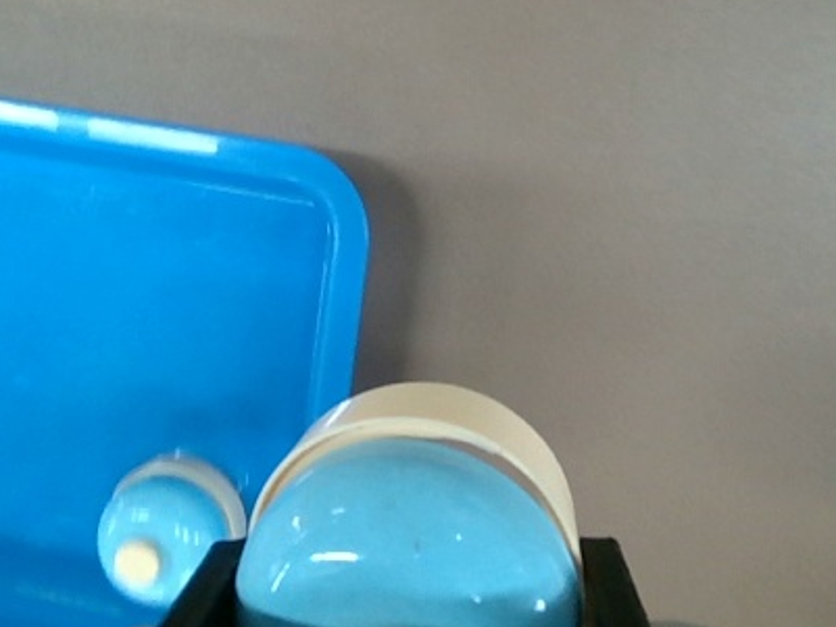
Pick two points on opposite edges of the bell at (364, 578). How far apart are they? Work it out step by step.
Actual size ≈ 5.6 cm
Endpoints: (236, 578), (580, 578)
Apparent size = 580 − 236 = 344 px
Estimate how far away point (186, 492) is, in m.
0.354
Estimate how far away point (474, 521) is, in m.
0.124
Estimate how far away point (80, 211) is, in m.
0.367
